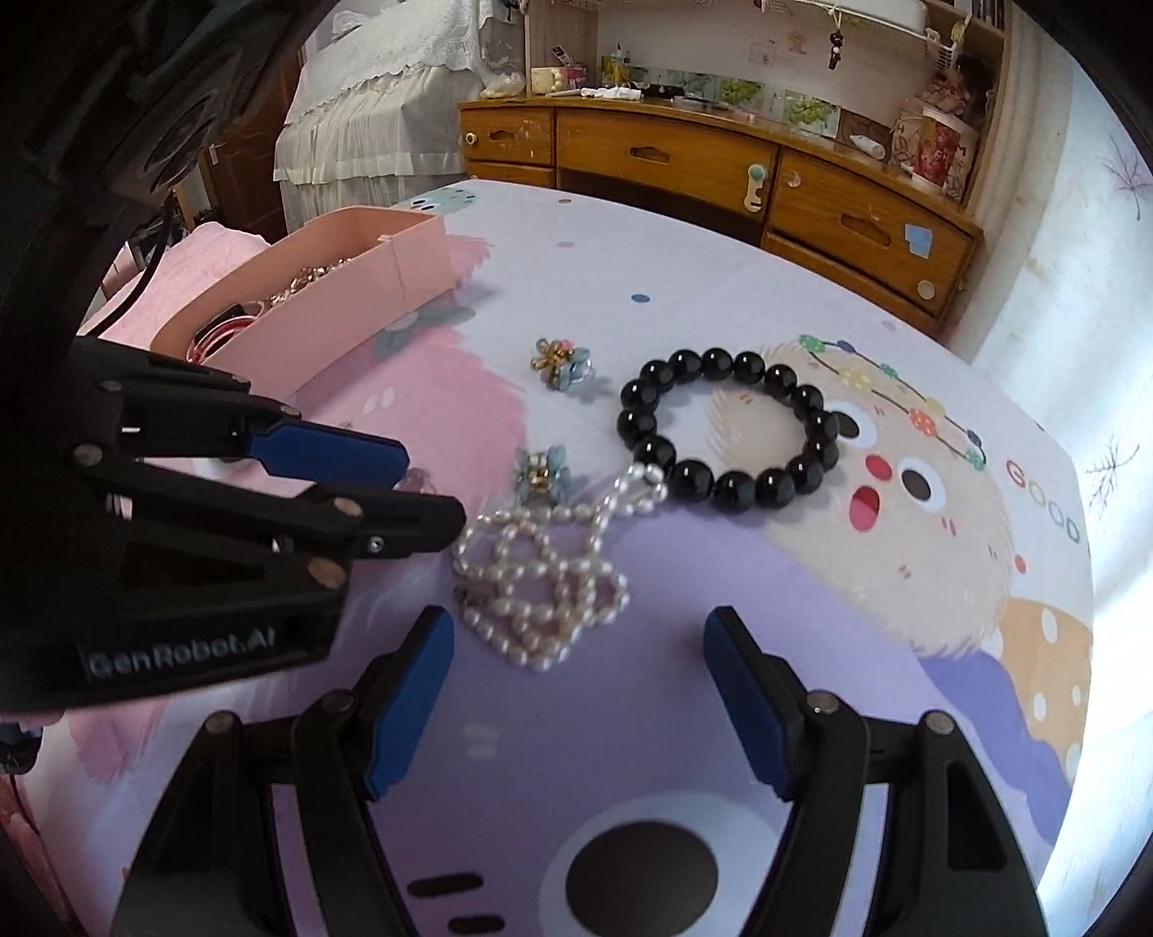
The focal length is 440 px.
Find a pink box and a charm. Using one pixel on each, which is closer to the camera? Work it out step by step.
Pink box: at (398, 268), depth ≈ 20.0 cm
Charm: at (562, 365), depth ≈ 17.1 cm
Comparison: 17.1 < 20.0
Closer to the camera: charm
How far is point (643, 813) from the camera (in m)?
0.09
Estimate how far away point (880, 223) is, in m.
0.46
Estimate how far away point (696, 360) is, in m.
0.18
